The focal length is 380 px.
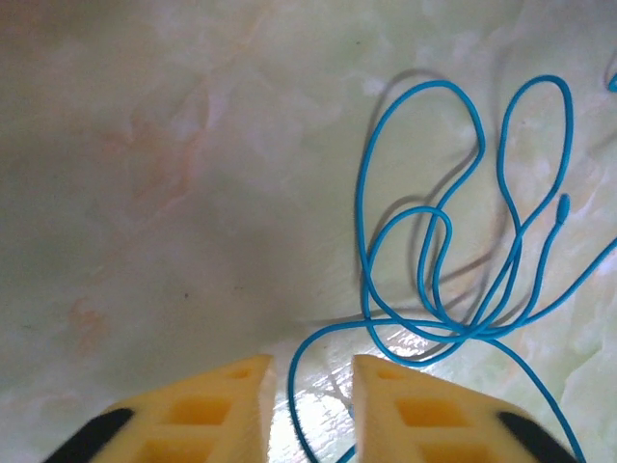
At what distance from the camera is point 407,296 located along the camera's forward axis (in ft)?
0.400

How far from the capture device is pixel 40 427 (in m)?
0.101

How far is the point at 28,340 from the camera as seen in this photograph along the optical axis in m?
0.099

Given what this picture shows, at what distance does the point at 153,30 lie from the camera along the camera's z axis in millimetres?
101

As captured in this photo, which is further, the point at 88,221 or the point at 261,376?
the point at 88,221

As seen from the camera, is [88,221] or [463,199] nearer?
[88,221]

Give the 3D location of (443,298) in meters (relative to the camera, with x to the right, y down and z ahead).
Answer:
(0.045, 0.022, 0.125)

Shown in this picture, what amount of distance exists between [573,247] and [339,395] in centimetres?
9.9

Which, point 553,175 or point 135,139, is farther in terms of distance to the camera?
point 553,175

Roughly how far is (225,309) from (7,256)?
0.058m

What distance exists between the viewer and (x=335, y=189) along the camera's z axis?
4.53 inches

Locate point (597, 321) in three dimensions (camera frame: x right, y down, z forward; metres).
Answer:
(0.107, 0.034, 0.139)

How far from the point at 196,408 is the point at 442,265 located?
0.284 feet

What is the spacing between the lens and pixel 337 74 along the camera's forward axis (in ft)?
0.372

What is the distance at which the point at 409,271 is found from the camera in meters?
0.122

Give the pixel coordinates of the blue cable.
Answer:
[439,325]

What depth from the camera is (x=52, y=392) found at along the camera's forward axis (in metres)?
0.101

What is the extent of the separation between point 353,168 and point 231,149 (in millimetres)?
37
